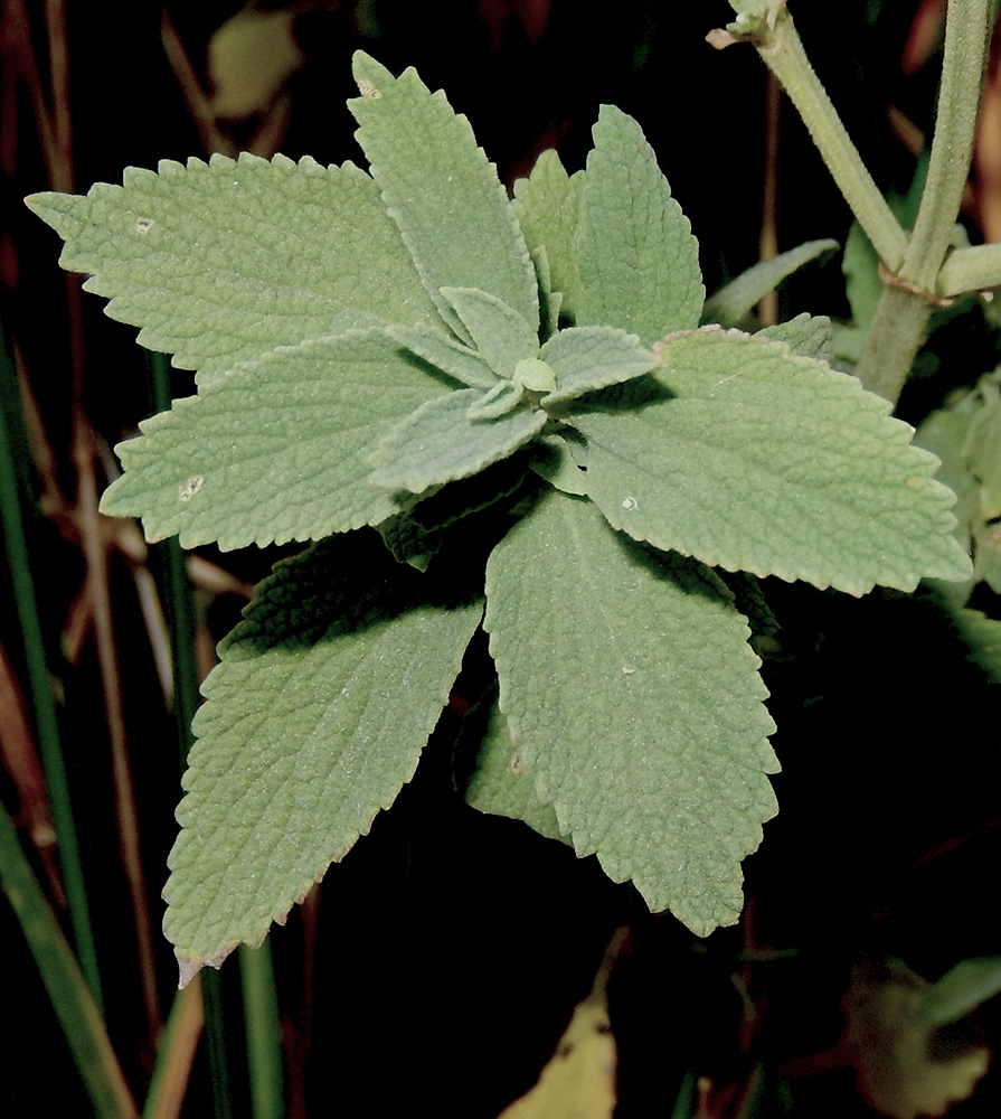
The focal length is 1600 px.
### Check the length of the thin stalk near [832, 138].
close to 4.0 centimetres

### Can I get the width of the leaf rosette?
12.0 centimetres wide.

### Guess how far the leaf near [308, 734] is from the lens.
The camera is 22.1 centimetres from the leaf near [308, 734].

